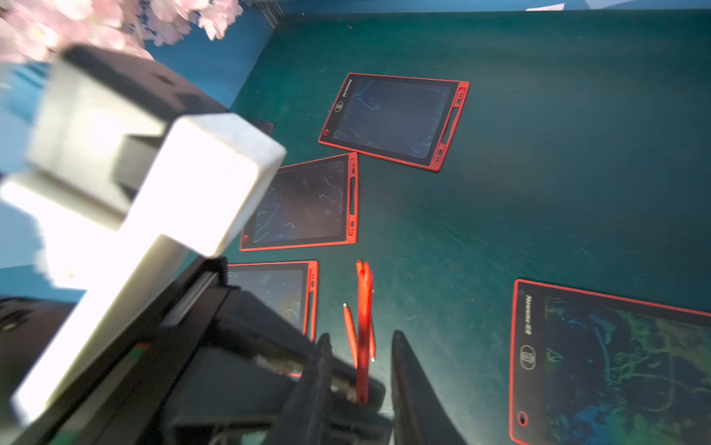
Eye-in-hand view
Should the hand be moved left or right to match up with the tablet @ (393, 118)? Right, judging by the image.
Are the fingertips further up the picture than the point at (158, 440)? Yes.
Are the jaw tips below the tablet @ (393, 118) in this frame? Yes.
